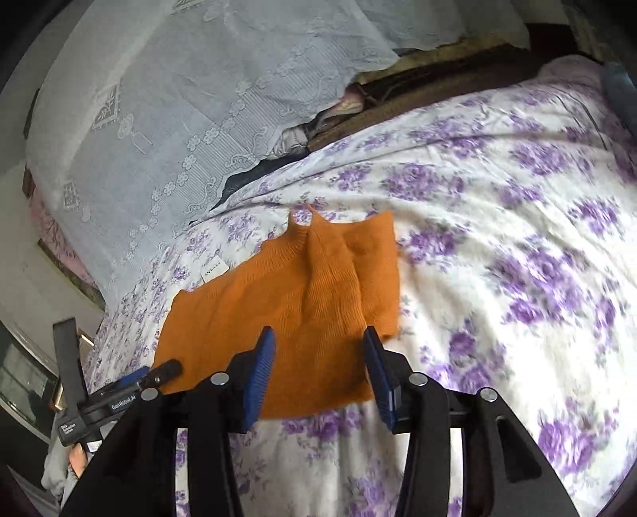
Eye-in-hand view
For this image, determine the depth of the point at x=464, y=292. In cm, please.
It's about 13.7 cm away.
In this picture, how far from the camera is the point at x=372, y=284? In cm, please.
Around 16.5 cm.
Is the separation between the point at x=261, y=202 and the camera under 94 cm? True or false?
true
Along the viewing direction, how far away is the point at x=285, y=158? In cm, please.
60.2 cm or so.
